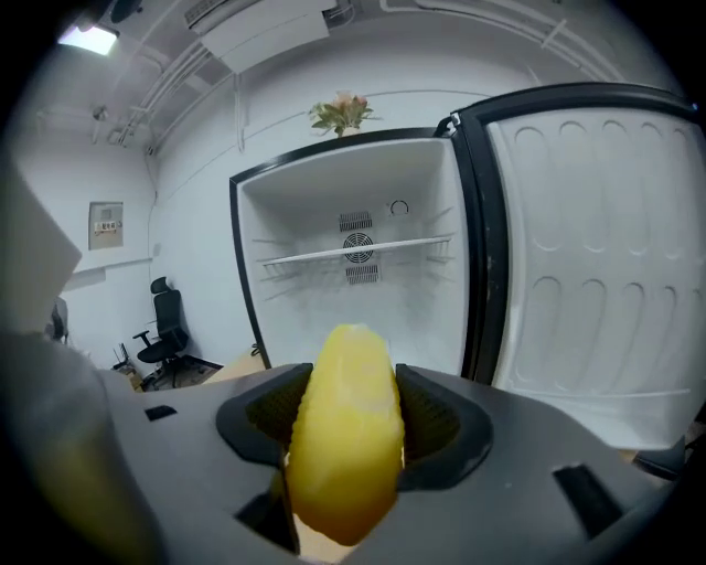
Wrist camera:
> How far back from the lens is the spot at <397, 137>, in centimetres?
Around 20.1 centimetres.
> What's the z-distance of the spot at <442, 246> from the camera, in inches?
Around 11.1 inches.
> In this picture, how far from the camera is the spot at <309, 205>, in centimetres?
Around 40.2 centimetres.
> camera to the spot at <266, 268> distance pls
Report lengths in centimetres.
Around 31.6 centimetres.
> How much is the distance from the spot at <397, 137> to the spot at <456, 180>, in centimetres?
Around 10.9 centimetres.
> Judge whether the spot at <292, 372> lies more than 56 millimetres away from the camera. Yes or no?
Yes.
